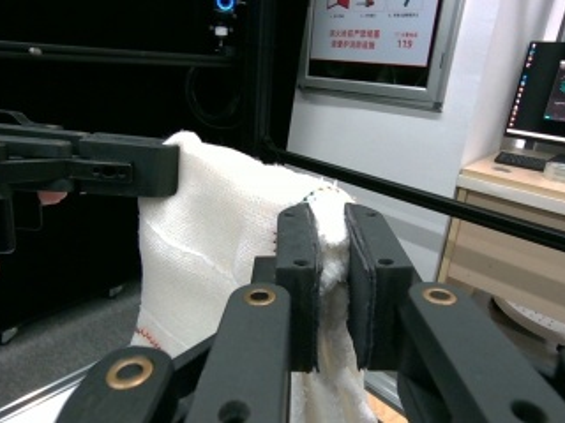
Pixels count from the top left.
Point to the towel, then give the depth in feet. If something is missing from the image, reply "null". <221, 230>, 0.5 ft
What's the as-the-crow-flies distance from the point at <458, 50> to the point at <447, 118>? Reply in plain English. The distance is about 0.7 ft.
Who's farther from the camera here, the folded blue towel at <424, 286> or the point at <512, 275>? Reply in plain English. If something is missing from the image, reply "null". null
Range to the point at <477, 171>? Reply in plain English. Approximately 4.1 ft.
